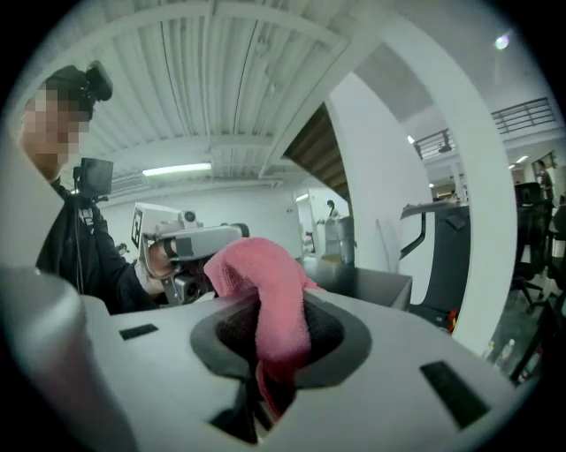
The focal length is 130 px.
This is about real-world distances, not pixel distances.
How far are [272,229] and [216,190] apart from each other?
6.286 feet

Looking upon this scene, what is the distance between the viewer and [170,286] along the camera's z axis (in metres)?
0.145

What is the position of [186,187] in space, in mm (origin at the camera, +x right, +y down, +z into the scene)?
(-2253, -896, 2728)

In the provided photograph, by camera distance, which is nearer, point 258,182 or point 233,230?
point 233,230

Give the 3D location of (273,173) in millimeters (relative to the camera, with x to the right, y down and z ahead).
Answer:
(-181, -1289, 3192)

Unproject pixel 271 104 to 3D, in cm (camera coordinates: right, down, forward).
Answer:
(-12.1, -162.1, 142.9)

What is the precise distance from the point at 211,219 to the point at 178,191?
109.5 cm

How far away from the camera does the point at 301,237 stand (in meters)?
4.216

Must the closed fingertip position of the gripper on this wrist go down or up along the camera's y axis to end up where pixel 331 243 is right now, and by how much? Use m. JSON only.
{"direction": "down", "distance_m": 0.315}

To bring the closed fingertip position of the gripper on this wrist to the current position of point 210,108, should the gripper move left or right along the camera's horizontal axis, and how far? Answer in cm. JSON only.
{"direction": "left", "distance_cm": 89.3}

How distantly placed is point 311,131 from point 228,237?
2.284 m

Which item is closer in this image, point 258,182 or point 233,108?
point 233,108

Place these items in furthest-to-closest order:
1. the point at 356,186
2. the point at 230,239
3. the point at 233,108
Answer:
the point at 233,108
the point at 356,186
the point at 230,239

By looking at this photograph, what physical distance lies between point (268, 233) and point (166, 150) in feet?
9.934

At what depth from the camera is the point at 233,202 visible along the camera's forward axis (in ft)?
11.447

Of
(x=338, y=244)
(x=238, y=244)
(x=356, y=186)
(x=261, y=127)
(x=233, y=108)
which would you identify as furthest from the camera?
(x=338, y=244)

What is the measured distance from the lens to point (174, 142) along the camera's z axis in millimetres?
1573

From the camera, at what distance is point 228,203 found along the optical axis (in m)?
3.442

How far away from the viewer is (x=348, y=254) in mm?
2316

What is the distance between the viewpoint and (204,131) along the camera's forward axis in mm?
1646

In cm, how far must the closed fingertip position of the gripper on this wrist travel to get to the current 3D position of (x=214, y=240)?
7.7

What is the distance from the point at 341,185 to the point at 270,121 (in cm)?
198.5

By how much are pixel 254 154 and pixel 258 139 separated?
581 millimetres

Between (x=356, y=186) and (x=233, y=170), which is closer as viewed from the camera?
(x=356, y=186)

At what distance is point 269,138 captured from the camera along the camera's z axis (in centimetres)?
212.6

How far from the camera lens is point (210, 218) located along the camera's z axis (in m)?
3.240

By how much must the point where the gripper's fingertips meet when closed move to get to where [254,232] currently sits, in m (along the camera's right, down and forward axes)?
(-0.736, 0.155, 3.555)
